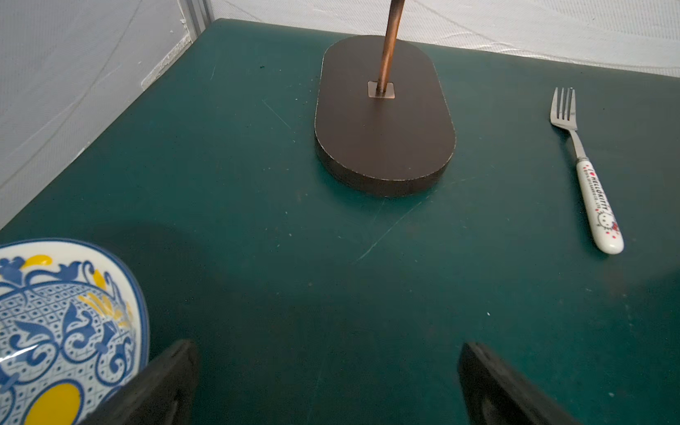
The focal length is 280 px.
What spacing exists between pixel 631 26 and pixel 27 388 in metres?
0.604

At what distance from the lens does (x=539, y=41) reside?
1.147 ft

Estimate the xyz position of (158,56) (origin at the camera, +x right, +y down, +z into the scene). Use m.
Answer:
(-0.237, -0.191, 0.347)

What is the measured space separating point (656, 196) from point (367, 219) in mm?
237

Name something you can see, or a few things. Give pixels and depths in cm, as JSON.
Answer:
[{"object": "blue-and-yellow dish", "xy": [24, 326], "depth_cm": 13.4}, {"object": "fork", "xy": [589, 184], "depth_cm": 23.0}]

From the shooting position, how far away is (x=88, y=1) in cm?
26.1

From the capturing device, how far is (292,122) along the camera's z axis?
261mm

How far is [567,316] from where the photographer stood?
172 mm

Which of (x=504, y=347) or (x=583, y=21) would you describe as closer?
(x=504, y=347)

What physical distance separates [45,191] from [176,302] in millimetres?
158

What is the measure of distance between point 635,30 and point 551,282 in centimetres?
35.8

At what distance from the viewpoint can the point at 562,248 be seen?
0.653 ft

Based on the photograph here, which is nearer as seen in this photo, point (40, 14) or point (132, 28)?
point (40, 14)

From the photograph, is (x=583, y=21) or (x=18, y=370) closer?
(x=18, y=370)

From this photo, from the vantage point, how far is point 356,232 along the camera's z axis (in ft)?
0.647

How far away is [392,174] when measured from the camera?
20.9cm

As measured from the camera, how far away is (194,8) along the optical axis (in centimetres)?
37.1

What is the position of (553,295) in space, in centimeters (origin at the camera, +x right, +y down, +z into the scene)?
(13.3, 4.8, 17.8)
